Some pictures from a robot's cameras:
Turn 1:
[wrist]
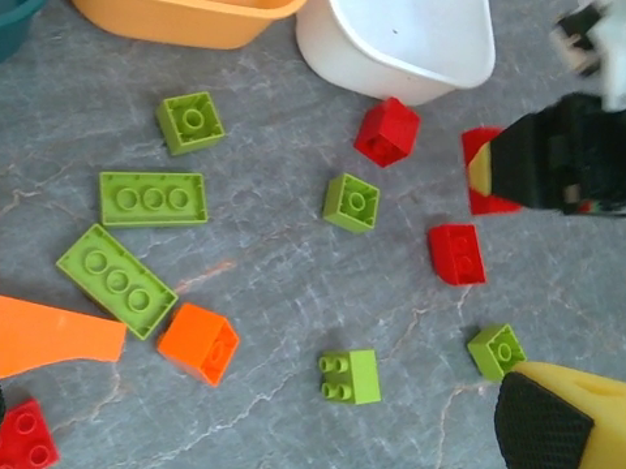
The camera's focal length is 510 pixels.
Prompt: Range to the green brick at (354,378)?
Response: 311 mm.

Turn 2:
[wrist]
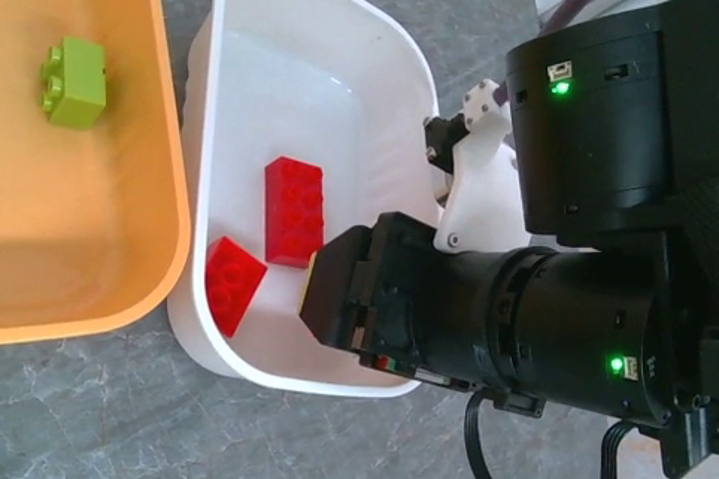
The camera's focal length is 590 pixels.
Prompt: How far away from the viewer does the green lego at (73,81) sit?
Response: 276 mm.

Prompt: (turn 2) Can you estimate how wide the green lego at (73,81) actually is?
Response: 30 mm.

